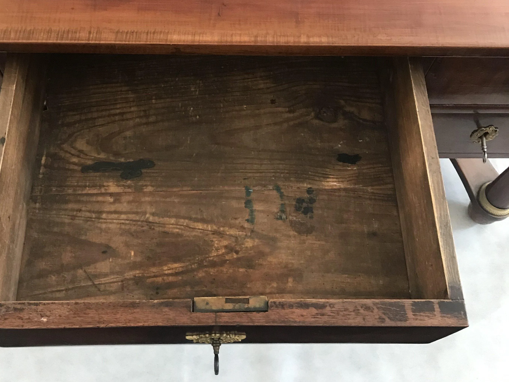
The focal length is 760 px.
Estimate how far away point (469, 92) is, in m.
0.947
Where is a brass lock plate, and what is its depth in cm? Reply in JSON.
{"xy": [230, 304], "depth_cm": 76.6}
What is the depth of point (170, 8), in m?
0.831
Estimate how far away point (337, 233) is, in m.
0.896
